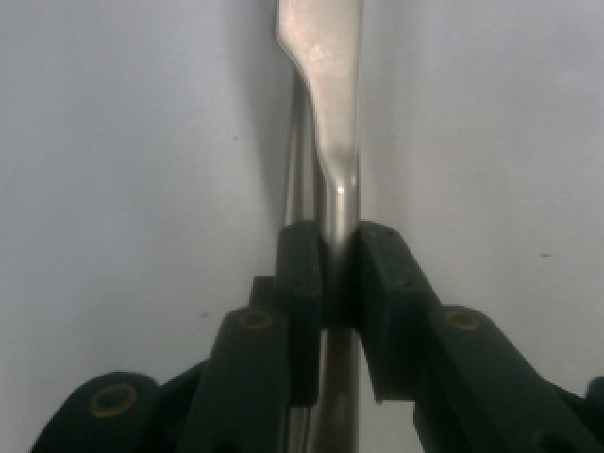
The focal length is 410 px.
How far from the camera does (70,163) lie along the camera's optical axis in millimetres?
136

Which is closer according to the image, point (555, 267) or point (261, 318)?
point (261, 318)

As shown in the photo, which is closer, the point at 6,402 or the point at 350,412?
the point at 350,412

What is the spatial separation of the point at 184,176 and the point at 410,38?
0.09m

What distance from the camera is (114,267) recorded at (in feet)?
0.44

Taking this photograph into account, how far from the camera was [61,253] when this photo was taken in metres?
0.13

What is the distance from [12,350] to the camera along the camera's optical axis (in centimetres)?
12.9

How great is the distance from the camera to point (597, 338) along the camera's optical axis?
5.45 inches

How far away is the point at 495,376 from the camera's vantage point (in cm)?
5.4

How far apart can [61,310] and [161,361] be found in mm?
37

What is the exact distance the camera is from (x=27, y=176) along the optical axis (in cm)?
13.5

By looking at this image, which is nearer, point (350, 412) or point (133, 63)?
point (350, 412)

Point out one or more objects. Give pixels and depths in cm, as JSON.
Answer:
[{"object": "silver handle", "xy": [338, 189], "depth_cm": 8.8}]

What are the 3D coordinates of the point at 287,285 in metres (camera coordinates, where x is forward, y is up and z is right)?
(0.070, -0.010, -0.002)

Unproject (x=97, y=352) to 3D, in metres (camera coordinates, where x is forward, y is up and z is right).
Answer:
(0.131, -0.040, -0.066)

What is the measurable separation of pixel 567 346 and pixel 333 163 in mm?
111

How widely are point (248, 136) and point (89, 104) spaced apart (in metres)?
0.06

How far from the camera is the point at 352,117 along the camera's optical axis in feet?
0.29
